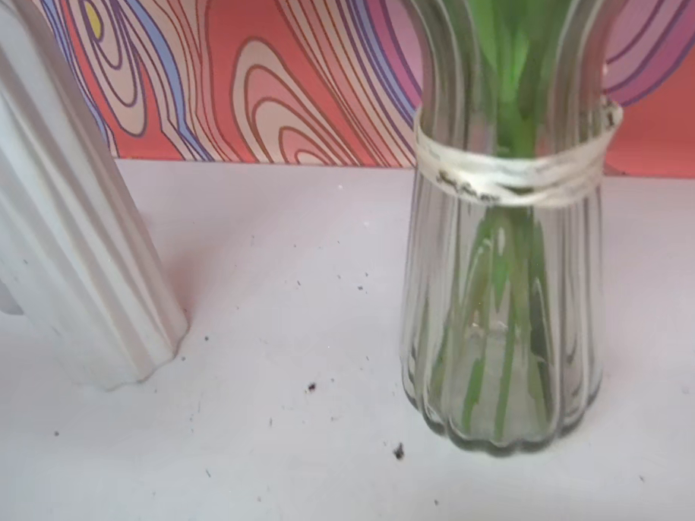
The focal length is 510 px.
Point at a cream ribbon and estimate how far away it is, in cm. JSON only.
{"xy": [554, 179], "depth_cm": 17.6}
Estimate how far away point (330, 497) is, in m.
0.258
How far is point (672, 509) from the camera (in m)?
0.233
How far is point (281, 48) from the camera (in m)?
0.497
